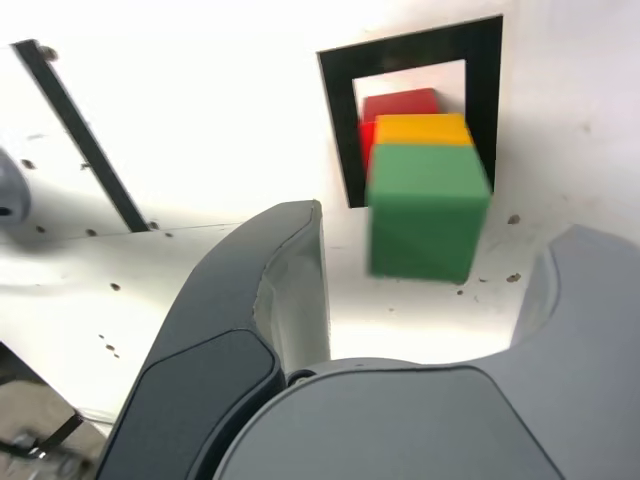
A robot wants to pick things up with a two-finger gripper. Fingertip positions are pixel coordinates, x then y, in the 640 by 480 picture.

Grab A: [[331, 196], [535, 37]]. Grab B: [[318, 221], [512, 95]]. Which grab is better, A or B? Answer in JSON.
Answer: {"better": "B", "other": "slips"}

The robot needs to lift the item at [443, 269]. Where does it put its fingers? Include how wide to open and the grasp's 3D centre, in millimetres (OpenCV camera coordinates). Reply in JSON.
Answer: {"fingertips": [[344, 196], [496, 199]], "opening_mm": 60, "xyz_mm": [41, -17, 158]}

